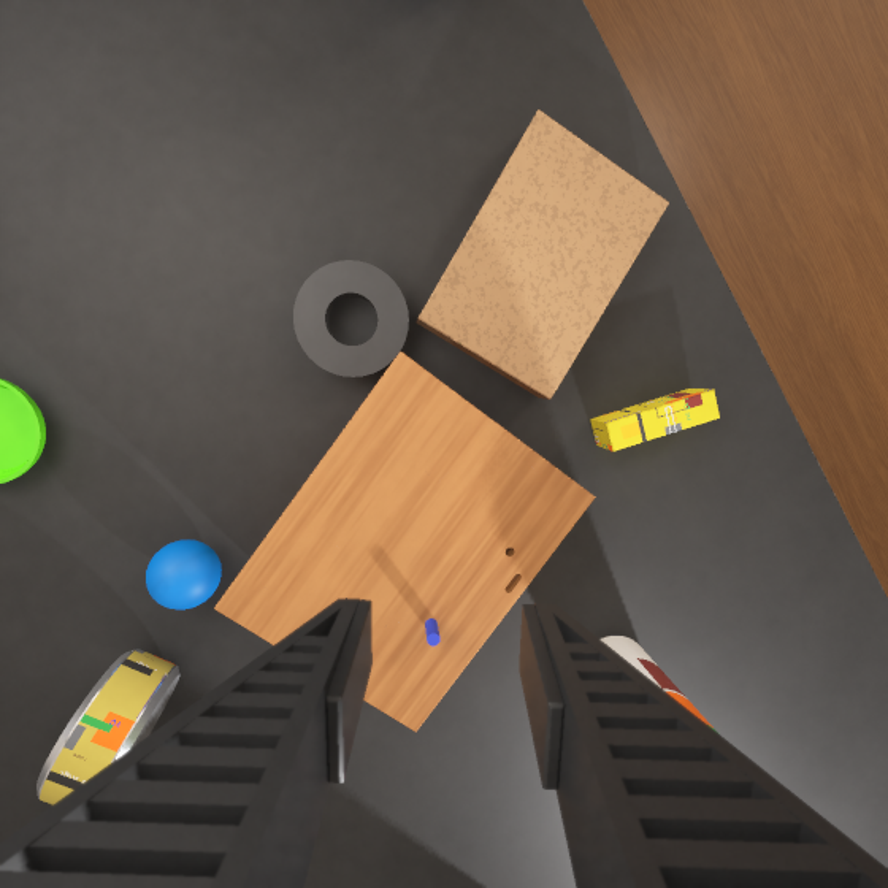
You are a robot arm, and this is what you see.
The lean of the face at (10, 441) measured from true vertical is 90 deg.
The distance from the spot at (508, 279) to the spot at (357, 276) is 91 millimeters.
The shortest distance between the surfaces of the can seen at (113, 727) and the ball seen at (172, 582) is 33 millimeters.
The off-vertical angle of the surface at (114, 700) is 33 deg.
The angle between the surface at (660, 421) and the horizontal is 0 deg.
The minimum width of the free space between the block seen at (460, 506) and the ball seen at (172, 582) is 14 millimeters.
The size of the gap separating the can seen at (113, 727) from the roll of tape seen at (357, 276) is 208 millimeters.
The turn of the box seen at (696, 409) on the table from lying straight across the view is 17 deg.
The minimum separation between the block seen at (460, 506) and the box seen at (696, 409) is 34 millimeters.
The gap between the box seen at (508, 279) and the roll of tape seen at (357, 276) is 5 millimeters.
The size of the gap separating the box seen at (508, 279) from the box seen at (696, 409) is 39 millimeters.
